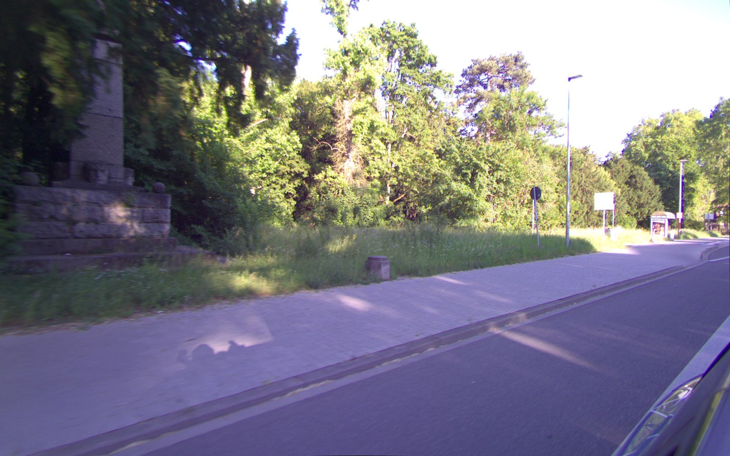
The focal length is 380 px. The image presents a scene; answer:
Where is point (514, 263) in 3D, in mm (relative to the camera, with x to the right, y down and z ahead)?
(5473, 1338, 13344)

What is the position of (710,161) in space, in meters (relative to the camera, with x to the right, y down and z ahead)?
(70.80, -12.13, 76.18)

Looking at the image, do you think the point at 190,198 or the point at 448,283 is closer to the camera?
the point at 448,283

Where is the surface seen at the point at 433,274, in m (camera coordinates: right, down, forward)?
(1.95, 1.30, 10.07)

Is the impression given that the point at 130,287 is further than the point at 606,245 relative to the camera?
No

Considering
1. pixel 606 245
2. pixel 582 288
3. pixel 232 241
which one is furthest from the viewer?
pixel 606 245

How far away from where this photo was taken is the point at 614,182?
2958 inches

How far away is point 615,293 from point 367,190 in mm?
23098

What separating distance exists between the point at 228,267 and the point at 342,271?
8.66 feet

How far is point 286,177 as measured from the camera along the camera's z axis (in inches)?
1696

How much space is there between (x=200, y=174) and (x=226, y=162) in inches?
99.6

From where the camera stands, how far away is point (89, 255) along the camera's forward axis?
8.18 m

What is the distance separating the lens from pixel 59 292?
5.33 meters

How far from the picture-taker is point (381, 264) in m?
8.97

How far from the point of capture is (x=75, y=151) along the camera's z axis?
31.0 ft

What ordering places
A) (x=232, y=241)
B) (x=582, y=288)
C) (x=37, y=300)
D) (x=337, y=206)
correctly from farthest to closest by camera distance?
(x=337, y=206) → (x=232, y=241) → (x=582, y=288) → (x=37, y=300)

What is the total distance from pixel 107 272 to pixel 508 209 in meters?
31.3

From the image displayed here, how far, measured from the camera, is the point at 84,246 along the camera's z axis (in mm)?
8693

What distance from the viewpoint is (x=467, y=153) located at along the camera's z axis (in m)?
33.1

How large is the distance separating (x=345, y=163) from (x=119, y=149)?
21.6 m

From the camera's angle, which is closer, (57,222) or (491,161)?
(57,222)

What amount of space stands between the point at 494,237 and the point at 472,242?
8.87 ft

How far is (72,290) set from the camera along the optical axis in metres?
5.16
